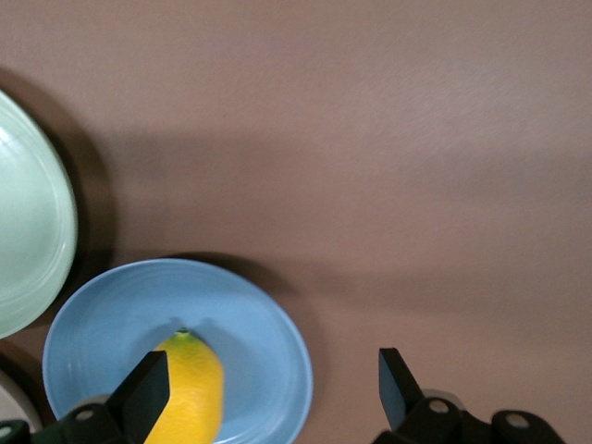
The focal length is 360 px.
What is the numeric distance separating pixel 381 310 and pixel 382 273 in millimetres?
31

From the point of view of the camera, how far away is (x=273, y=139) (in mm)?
248

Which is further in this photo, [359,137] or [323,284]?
[323,284]

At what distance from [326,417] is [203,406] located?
121 mm

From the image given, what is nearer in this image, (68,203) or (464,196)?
(68,203)

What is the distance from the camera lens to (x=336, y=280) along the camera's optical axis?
0.274 metres

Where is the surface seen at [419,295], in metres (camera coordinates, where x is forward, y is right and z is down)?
(0.277, 0.094, 0.056)

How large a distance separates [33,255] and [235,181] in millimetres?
154

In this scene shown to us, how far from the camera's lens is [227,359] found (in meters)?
0.284

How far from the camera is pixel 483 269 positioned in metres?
0.272

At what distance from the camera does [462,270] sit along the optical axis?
272 millimetres

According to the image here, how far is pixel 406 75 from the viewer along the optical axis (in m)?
0.238

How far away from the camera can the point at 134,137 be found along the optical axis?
0.808 ft

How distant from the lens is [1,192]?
0.798 ft

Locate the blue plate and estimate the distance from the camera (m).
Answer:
[260, 334], 0.274 m

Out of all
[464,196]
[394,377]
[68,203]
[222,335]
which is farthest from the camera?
[222,335]

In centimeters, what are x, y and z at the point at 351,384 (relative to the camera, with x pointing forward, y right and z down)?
(29.7, 4.5, 13.4)

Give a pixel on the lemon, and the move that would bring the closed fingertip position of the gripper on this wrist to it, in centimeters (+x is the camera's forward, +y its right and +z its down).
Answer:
(187, 389), offset (6.9, -6.2, 4.9)

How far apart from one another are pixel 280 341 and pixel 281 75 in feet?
0.627
